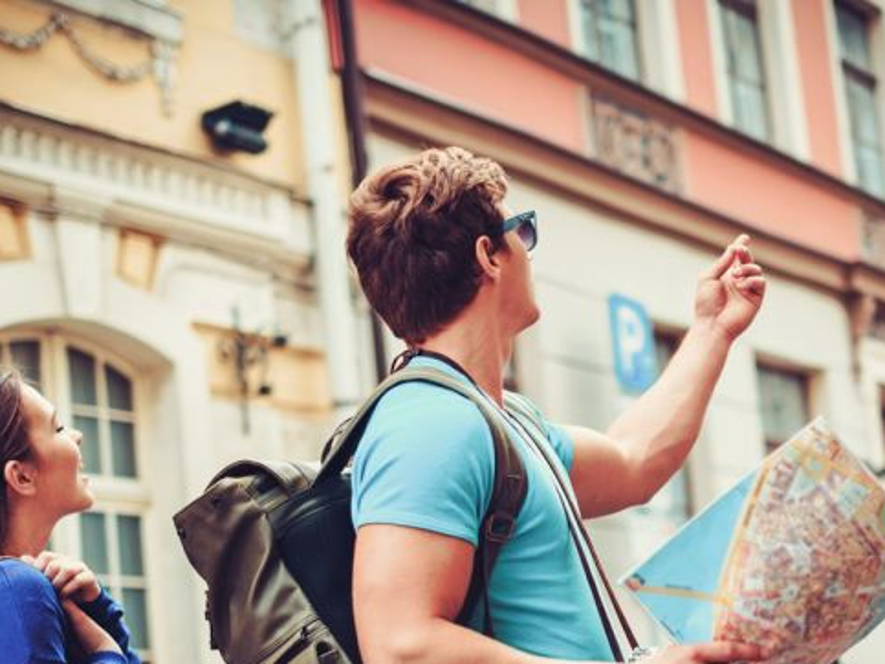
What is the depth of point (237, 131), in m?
9.242
